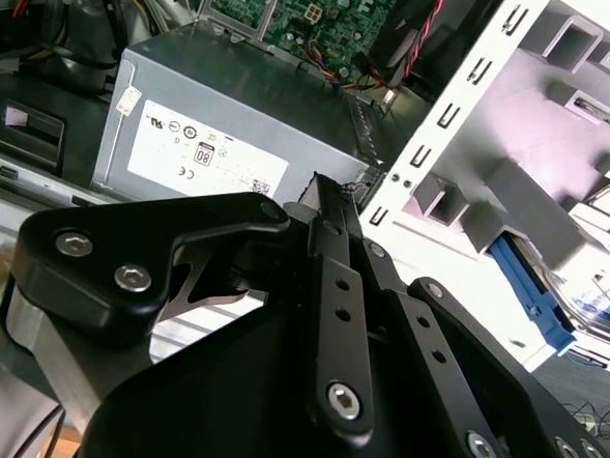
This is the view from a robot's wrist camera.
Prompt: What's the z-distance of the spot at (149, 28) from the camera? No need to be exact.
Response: Around 0.29 m.

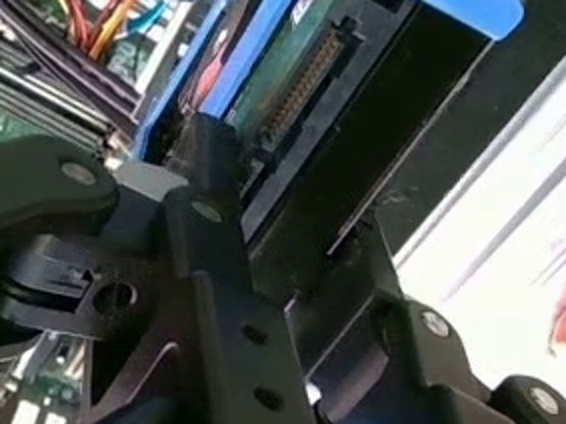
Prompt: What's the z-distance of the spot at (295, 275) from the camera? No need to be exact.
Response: Around 0.15 m.

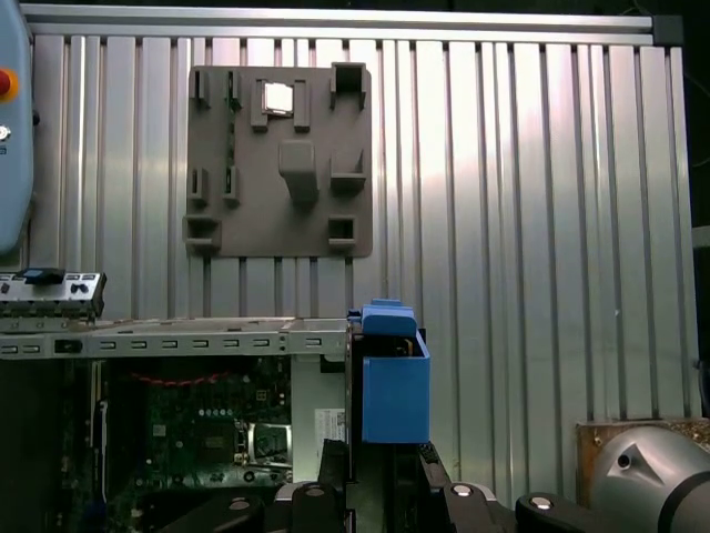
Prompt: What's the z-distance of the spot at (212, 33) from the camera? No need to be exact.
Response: Around 0.50 m.

